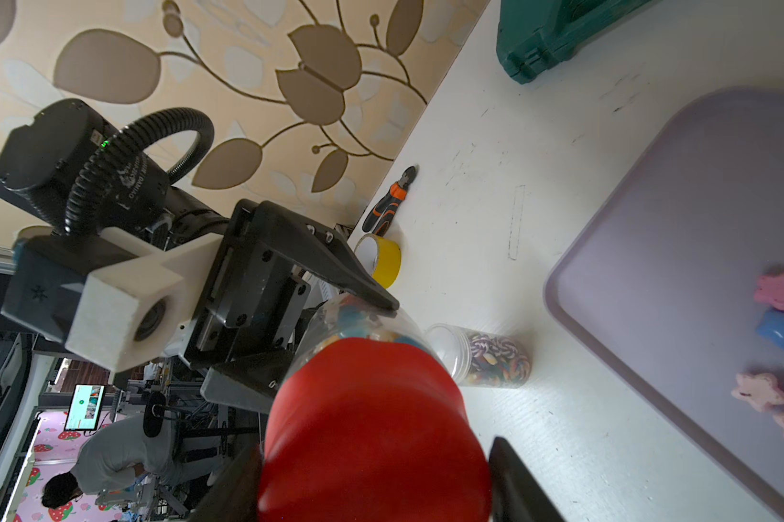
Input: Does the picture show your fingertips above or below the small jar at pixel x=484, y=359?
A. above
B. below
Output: B. below
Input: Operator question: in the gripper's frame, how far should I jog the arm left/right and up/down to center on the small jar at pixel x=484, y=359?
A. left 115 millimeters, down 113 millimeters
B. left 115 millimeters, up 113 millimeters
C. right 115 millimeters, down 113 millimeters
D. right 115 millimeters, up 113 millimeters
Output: C. right 115 millimeters, down 113 millimeters
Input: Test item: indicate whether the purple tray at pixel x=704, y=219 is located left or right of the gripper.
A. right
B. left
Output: A. right
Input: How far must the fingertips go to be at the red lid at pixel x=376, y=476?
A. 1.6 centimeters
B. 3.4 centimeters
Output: A. 1.6 centimeters
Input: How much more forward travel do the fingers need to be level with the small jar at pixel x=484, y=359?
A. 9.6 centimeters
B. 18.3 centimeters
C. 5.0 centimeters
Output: B. 18.3 centimeters
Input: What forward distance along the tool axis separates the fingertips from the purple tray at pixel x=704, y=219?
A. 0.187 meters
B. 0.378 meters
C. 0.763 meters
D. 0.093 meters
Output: A. 0.187 meters
